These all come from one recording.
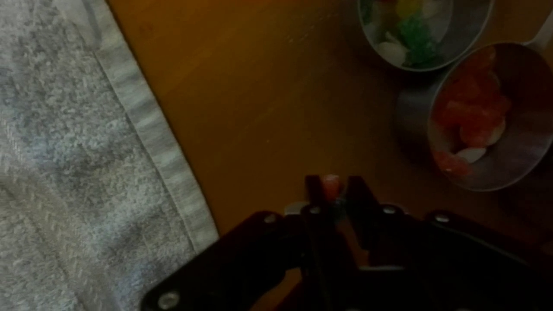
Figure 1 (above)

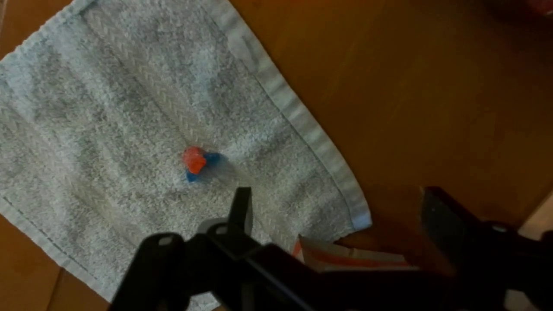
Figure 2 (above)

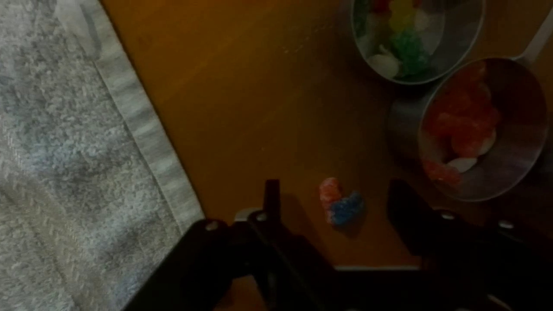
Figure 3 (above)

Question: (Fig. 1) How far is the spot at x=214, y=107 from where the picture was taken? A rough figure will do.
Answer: 0.16 m

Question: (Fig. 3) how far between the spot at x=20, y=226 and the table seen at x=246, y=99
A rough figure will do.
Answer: 0.13 m

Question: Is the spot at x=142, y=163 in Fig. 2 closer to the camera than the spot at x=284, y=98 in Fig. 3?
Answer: No

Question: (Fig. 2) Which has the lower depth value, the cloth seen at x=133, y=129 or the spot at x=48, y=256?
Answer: The cloth seen at x=133, y=129

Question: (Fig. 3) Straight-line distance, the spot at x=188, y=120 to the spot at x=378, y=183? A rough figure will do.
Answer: 0.12 m

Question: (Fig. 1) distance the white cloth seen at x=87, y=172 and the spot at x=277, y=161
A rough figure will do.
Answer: 0.09 m

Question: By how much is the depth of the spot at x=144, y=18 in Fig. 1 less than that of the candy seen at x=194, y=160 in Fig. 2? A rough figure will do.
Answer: 0.06 m

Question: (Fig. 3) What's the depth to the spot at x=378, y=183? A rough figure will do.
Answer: 0.19 m

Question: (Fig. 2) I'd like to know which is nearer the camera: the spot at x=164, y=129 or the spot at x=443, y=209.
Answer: The spot at x=443, y=209

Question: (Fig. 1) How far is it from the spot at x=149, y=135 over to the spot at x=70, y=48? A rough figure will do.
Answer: 0.05 m

